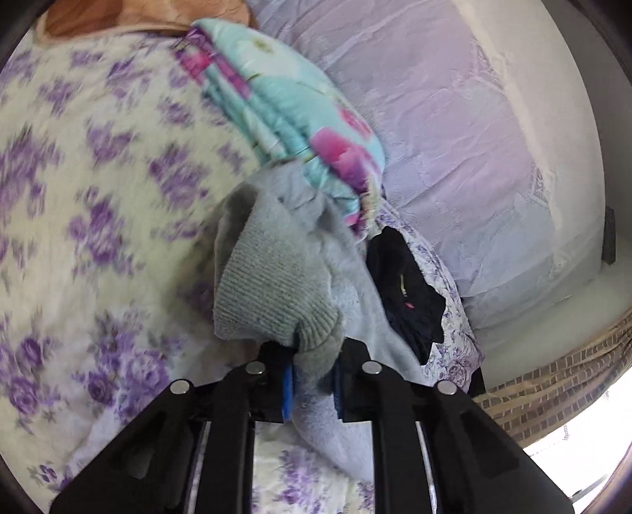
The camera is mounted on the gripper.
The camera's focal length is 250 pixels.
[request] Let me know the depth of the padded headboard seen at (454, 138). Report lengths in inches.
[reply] 22.5 inches.
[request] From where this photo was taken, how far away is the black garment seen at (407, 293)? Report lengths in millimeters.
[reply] 465 millimeters.
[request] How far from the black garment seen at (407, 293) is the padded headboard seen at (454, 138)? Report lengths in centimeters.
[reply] 48.9 centimeters.
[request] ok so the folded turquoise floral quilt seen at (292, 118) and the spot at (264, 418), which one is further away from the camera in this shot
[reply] The folded turquoise floral quilt seen at (292, 118).
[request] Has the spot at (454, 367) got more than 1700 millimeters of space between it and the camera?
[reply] No.
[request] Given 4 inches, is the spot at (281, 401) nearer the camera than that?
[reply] Yes.
